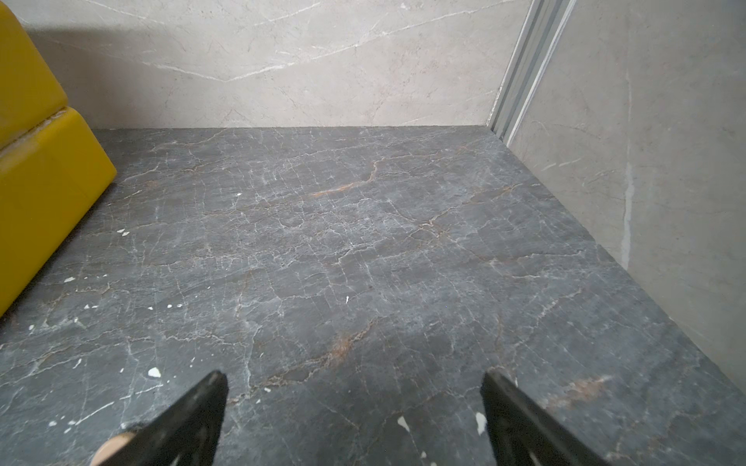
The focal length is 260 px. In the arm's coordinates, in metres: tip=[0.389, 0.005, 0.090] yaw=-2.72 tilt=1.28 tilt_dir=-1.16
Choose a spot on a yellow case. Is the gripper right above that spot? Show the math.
Yellow case: pixel (58, 172)
Spot straight below the gripper: (354, 437)
Gap right in the picture ≈ -0.265 m
Gap up in the picture ≈ 0.166 m
Picture right, in the arm's axes = (cos(yaw), sin(yaw)) = (cos(-2.72), sin(-2.72)) = (-0.912, -0.409)
Picture up, in the arm's axes = (-sin(yaw), cos(yaw)) = (0.409, -0.912)
Move = gap right × picture right + gap up × picture up = -0.265 × (-0.912, -0.409) + 0.166 × (0.409, -0.912) = (0.310, -0.043) m
Goal = tip + move = (0.389, 0.005) + (0.310, -0.043) = (0.699, -0.038) m
Length of the move = √(0.310² + (-0.043)²) = 0.313 m
Lined up (within 0.02 m)? 0.313 ≥ 0.02, so no
